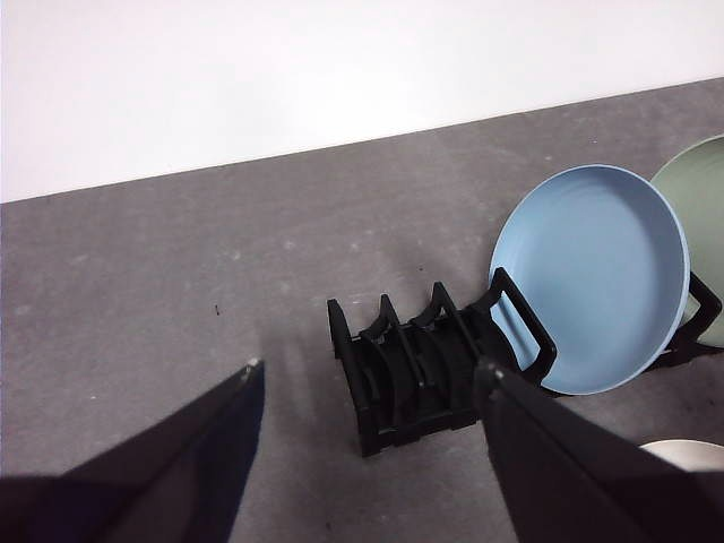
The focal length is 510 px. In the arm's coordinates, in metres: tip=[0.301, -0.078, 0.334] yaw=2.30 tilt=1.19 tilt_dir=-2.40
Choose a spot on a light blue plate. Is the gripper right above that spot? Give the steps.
Light blue plate: pixel (592, 246)
Where the gripper would land: below the image
Offset right in the image ≈ 0.197 m
Offset up in the image ≈ 0.284 m
Image right, in the arm's axes = (cos(yaw), sin(yaw)) = (cos(2.30), sin(2.30)) = (-0.666, 0.746)
Image up, in the arm's axes = (-sin(yaw), cos(yaw)) = (-0.746, -0.666)
Move = offset right × image right + offset up × image up = 0.197 × (-0.666, 0.746) + 0.284 × (-0.746, -0.666) = (-0.343, -0.042) m
Target = tip + move = (0.301, -0.078) + (-0.343, -0.042) = (-0.042, -0.120) m
Length of the move = √((-0.343)² + (-0.042)²) = 0.346 m
Lined up (within 0.02 m)? 0.346 ≥ 0.02, so no
